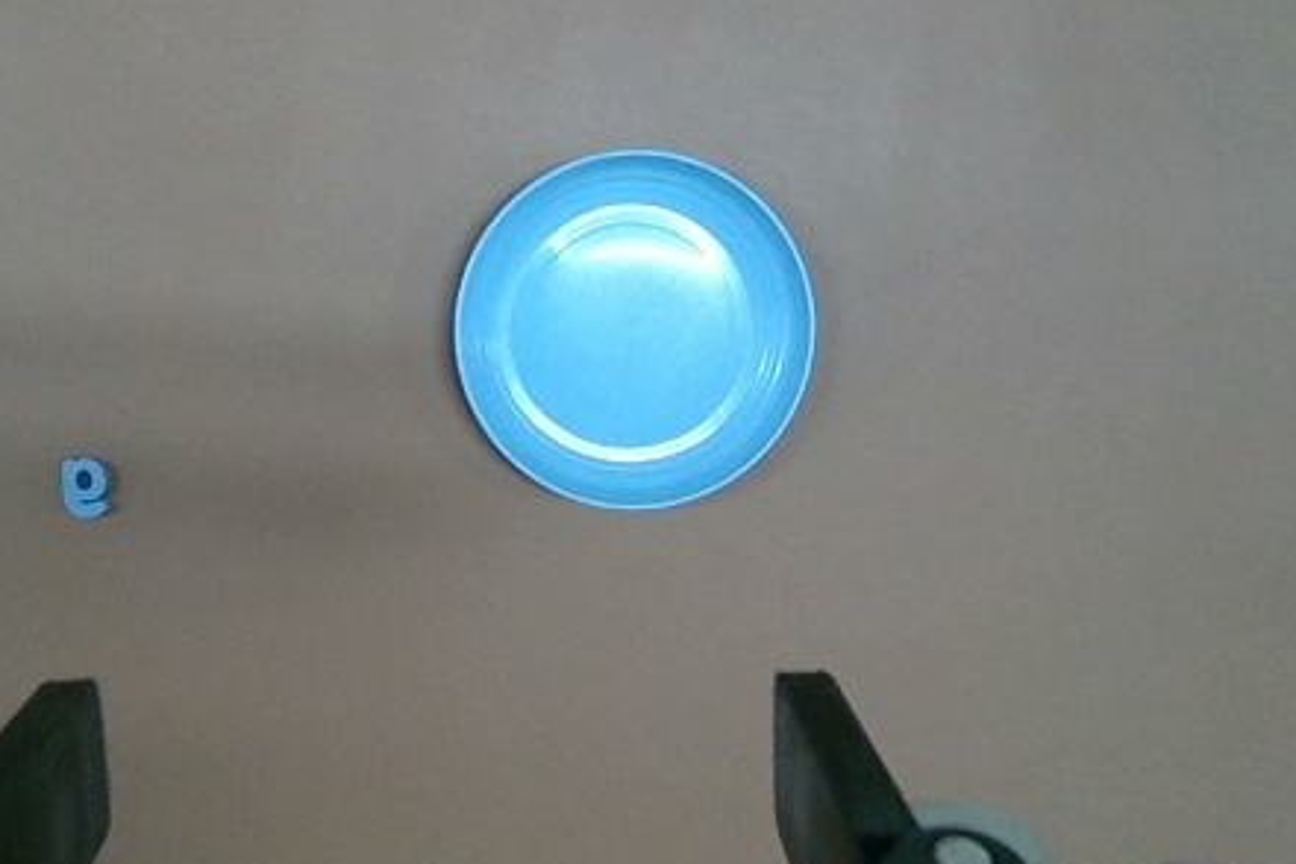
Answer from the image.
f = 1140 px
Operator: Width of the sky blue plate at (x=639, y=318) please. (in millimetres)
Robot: About 197 millimetres.
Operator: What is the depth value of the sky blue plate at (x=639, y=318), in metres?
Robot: About 0.640 metres.
